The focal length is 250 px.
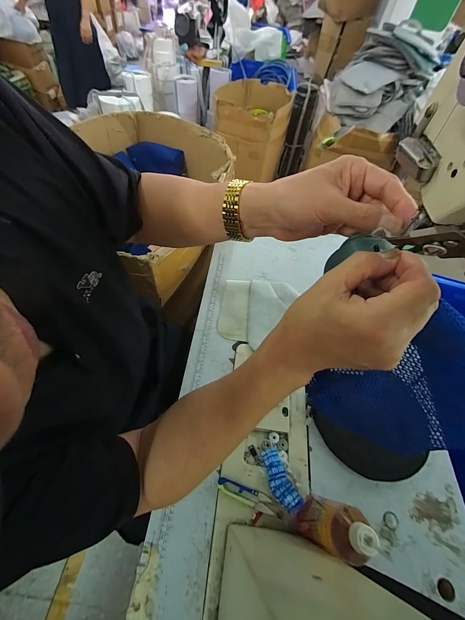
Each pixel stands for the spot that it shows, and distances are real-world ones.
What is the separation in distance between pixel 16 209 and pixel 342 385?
2.099 feet

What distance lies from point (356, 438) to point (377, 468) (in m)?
0.060

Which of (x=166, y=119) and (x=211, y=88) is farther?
(x=211, y=88)

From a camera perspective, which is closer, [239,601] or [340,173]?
[340,173]

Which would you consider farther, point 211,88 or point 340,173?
point 211,88

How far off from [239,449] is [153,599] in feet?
0.799

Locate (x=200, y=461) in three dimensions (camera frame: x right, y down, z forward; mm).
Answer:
(-32, 149, 247)

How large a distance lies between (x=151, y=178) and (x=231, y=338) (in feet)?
1.381

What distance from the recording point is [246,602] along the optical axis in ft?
1.484

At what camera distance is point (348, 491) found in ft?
1.606

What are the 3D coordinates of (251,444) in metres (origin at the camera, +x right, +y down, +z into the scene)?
(0.040, 0.283, 0.527)

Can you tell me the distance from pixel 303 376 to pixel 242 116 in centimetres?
202.3

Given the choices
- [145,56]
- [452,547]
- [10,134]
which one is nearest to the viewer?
[10,134]

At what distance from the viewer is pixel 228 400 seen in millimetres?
239

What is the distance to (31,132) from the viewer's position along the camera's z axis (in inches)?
7.55

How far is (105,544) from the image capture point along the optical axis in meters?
0.886

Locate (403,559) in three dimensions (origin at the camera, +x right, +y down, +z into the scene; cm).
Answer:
(29.8, 43.3, 43.6)

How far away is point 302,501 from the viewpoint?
45.3cm

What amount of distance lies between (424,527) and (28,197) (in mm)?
761

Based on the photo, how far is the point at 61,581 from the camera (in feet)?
2.627

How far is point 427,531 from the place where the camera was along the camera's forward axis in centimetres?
46.3

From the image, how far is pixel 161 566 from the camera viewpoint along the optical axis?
40.7 cm

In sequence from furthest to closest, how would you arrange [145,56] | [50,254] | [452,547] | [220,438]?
[145,56] → [452,547] → [220,438] → [50,254]
